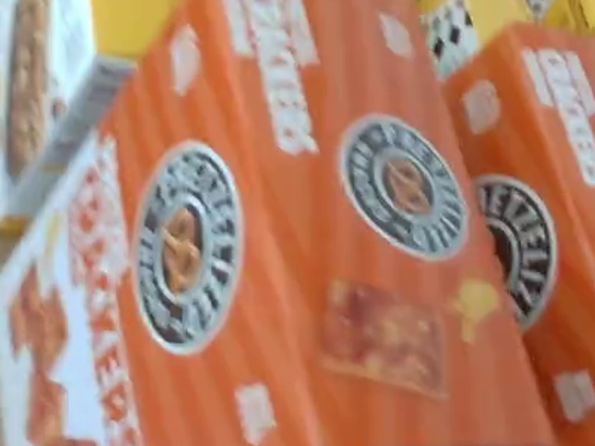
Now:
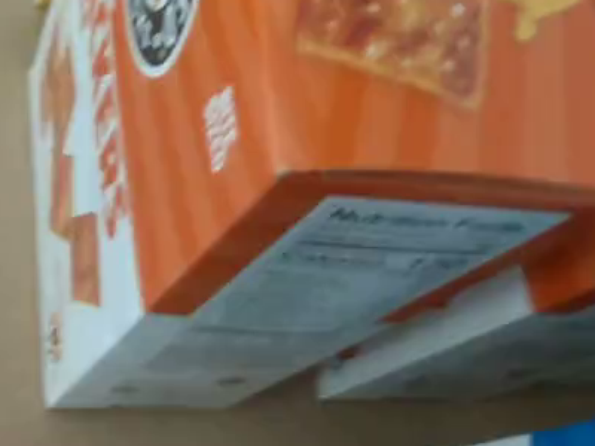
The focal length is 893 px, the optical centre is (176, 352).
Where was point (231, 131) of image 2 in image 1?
[267, 417]
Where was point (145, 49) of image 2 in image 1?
[161, 328]
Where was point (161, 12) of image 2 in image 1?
[181, 307]
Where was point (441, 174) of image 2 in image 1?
out of view
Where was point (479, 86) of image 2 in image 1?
[443, 382]
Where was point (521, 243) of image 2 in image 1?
out of view
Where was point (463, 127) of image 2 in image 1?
[437, 414]
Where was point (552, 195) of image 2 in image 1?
out of view
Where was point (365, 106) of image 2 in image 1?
[372, 406]
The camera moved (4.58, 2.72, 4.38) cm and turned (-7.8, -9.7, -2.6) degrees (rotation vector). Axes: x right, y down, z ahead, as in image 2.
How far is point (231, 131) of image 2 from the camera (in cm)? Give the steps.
In image 1: (267, 417)
Lens distortion: small
Corrected for the turn = (267, 417) rotated by (7.8, 9.7, 2.6) degrees = (424, 303)
Shift in x = 424 - 231 = 193 px
Pixels from centre = 424 - 176 = 248 px
Depth = (focal length × move right - pixels from centre × move ahead) / shift = (893 × 4.58 - 248 × 4.38) / 193 = (4089.94 - 1086.24) / 193 = 3003.7 / 193 = 15.6 cm
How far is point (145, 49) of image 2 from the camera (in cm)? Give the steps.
In image 1: (161, 328)
Lens distortion: small
Corrected for the turn = (161, 328) rotated by (7.8, 9.7, 2.6) degrees = (318, 207)
Shift in x = 318 - 145 = 173 px
Pixels from centre = 318 - 176 = 142 px
Depth = (focal length × move right - pixels from centre × move ahead) / shift = (893 × 4.58 - 142 × 4.38) / 173 = (4089.94 - 621.96) / 173 = 3467.98 / 173 = 20.0 cm
